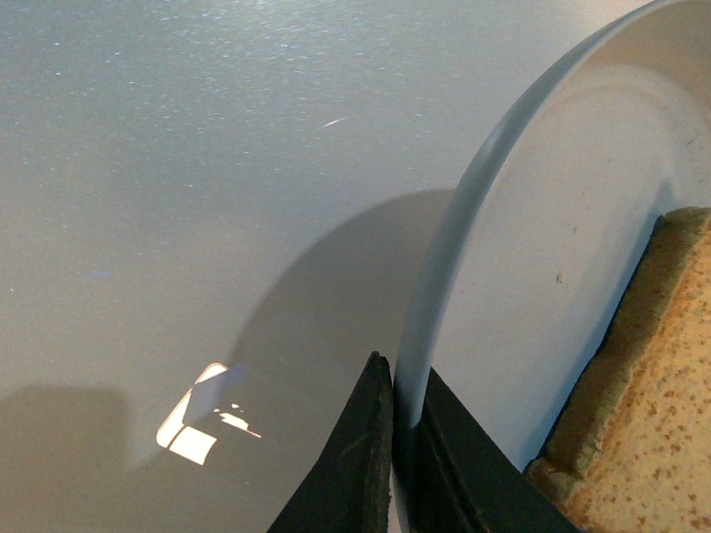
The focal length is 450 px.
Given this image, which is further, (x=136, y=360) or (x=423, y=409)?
(x=136, y=360)

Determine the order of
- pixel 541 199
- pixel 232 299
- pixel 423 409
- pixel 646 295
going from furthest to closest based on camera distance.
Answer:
1. pixel 232 299
2. pixel 646 295
3. pixel 541 199
4. pixel 423 409

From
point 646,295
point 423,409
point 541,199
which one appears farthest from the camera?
point 646,295

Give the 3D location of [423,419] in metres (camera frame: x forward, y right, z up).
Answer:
(0.078, 0.012, -0.026)

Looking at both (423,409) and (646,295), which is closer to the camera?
(423,409)

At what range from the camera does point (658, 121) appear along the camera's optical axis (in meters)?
0.144

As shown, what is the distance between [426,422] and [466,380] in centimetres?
4.6

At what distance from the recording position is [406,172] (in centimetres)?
19.0

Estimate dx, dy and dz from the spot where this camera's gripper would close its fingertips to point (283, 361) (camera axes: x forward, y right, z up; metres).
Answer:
(0.084, -0.039, -0.016)

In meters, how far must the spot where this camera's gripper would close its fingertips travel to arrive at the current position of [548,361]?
0.062

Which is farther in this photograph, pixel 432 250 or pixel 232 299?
pixel 232 299

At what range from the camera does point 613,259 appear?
0.484 ft

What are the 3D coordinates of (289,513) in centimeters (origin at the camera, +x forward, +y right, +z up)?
(6.1, -0.9, -3.4)

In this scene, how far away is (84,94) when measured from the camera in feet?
0.479

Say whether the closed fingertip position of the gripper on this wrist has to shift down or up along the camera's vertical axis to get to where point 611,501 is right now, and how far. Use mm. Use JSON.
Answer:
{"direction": "down", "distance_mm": 46}

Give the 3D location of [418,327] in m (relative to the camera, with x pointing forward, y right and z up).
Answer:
(0.083, 0.012, -0.010)

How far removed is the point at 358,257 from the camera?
188mm

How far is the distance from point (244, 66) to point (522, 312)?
0.428 ft

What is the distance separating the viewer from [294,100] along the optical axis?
17.0cm

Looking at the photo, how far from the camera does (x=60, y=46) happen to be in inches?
5.58

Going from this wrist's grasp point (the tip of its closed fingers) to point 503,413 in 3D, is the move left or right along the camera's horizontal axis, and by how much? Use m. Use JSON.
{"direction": "right", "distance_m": 0.035}

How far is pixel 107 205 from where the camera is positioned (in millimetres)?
153

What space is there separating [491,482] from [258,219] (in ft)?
0.434

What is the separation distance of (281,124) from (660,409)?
0.529ft

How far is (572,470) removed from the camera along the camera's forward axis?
0.131 metres

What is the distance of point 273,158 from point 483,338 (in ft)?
0.341

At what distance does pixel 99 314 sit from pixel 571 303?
0.160 m
